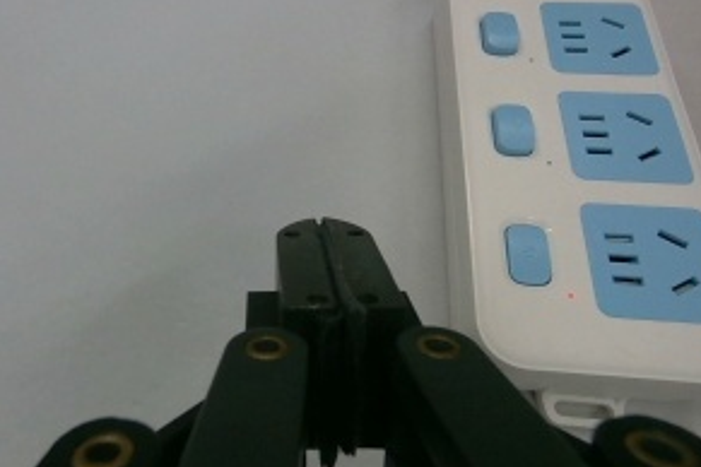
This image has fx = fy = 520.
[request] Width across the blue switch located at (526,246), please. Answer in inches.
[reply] 0.4 inches
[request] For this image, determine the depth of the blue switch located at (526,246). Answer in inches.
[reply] 5.8 inches
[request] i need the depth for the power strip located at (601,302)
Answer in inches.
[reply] 5.5 inches
